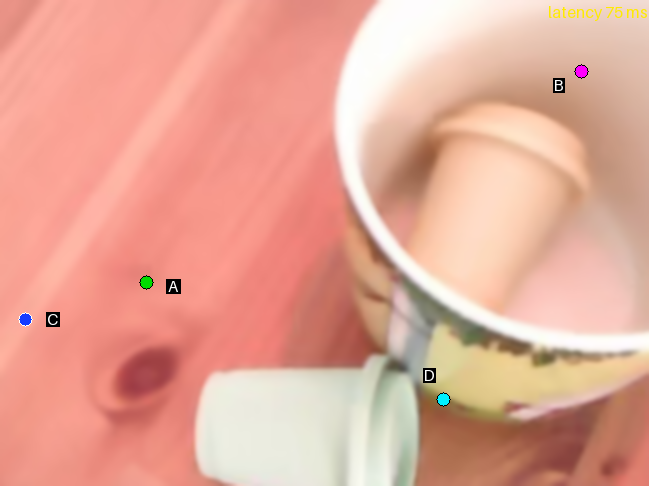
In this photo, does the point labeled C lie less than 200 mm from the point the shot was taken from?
No.
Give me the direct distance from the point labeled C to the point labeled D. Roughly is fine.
105 mm.
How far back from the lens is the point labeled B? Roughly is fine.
221 mm.
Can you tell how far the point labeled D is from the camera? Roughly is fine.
227 mm.
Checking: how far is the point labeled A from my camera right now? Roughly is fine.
249 mm.
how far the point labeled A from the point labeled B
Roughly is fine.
113 mm.
